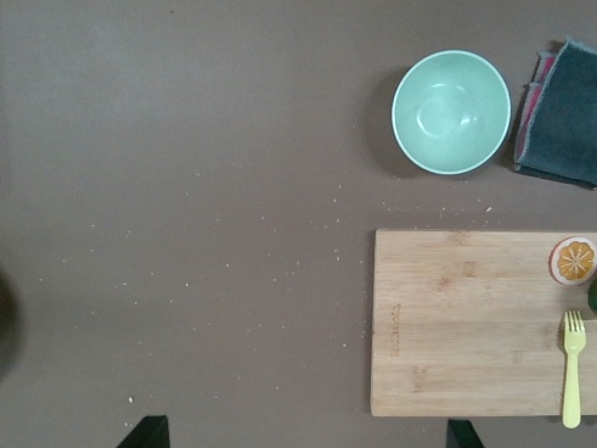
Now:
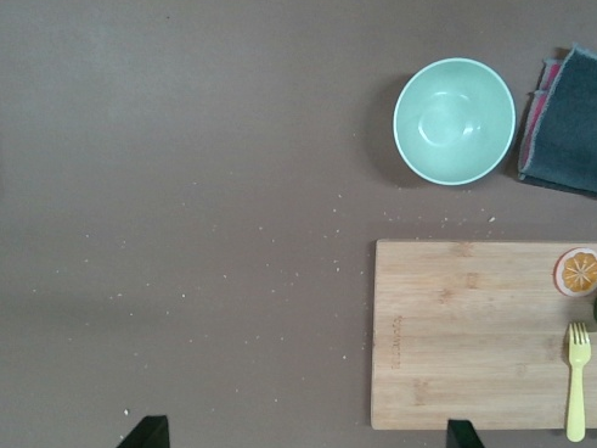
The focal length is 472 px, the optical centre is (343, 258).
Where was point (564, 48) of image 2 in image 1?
[558, 41]
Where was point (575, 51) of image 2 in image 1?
[569, 44]
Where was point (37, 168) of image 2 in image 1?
[44, 159]
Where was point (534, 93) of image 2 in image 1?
[529, 85]
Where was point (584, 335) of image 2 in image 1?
[579, 323]
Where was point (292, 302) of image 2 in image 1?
[293, 291]
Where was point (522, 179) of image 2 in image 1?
[517, 169]
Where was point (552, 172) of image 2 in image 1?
[547, 162]
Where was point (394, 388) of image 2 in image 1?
[393, 376]
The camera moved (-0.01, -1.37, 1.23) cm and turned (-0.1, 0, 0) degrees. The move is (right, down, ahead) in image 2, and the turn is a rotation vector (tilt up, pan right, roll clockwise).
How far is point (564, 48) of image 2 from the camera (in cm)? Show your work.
In image 1: (558, 41)
Lens distortion: small
Corrected for the turn = (558, 41) rotated by (0.1, 0, 0) degrees = (558, 40)
Shift in y = 40 - 48 = -8 px, too small to triangulate
Depth ≈ 49.3 cm
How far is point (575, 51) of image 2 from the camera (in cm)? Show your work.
In image 1: (569, 44)
Lens distortion: small
Corrected for the turn = (569, 44) rotated by (0.1, 0, 0) degrees = (569, 43)
Shift in y = 43 - 51 = -8 px, too small to triangulate
Depth ≈ 47.8 cm
